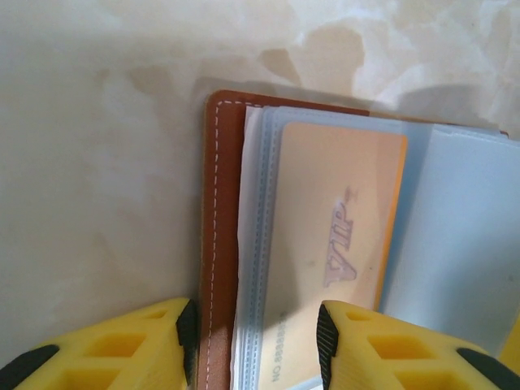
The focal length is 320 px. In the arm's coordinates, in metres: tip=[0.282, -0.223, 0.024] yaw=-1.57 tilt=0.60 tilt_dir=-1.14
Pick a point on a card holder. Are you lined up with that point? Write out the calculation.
Card holder: at (219, 244)
Going straight down, the gripper lands at: (253, 311)
Offset right in the image ≈ -0.009 m
Offset up in the image ≈ 0.021 m
Image right, in the arm's axes = (cos(yaw), sin(yaw)) = (cos(-1.57), sin(-1.57)) = (0.001, -1.000)
Image up, in the arm's axes = (-sin(yaw), cos(yaw)) = (1.000, 0.001)
Move = offset right * image right + offset up * image up = -0.009 * (0.001, -1.000) + 0.021 * (1.000, 0.001) = (0.021, 0.009) m
New position = tip + move = (0.282, -0.223) + (0.021, 0.009) = (0.303, -0.214) m
Distance to move = sqrt(0.021^2 + 0.009^2) = 0.023 m
Lined up (within 0.02 m)? 0.023 >= 0.02, so no
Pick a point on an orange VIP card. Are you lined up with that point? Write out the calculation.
Orange VIP card: at (341, 227)
Going straight down, the gripper lands at: (253, 311)
Offset right in the image ≈ 0.031 m
Offset up in the image ≈ 0.022 m
Image right, in the arm's axes = (cos(yaw), sin(yaw)) = (cos(-1.57), sin(-1.57)) = (0.001, -1.000)
Image up, in the arm's axes = (-sin(yaw), cos(yaw)) = (1.000, 0.001)
Move = offset right * image right + offset up * image up = 0.031 * (0.001, -1.000) + 0.022 * (1.000, 0.001) = (0.022, -0.031) m
New position = tip + move = (0.282, -0.223) + (0.022, -0.031) = (0.304, -0.254) m
Distance to move = sqrt(0.022^2 + (-0.031)^2) = 0.038 m
Lined up (within 0.02 m)? 0.038 >= 0.02, so no
